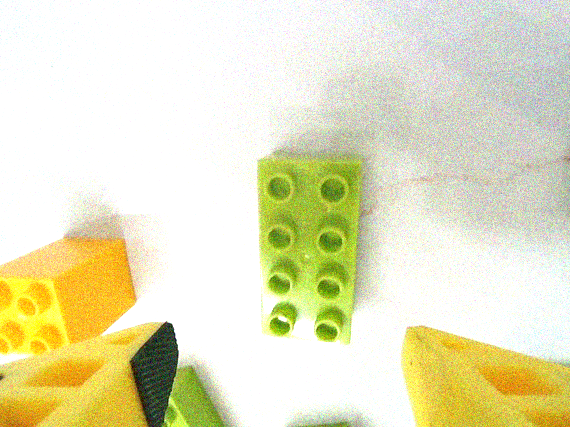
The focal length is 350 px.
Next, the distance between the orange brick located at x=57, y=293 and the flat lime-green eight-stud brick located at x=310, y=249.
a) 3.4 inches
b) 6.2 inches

a

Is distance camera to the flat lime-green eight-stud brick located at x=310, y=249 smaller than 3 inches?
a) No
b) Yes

a

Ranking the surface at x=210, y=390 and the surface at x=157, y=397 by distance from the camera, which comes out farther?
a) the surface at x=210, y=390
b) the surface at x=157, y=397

a

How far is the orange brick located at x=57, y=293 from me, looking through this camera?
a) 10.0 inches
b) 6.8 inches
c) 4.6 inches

c

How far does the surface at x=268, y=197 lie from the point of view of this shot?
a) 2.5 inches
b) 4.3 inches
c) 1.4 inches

b

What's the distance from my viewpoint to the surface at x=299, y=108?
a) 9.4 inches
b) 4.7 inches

b

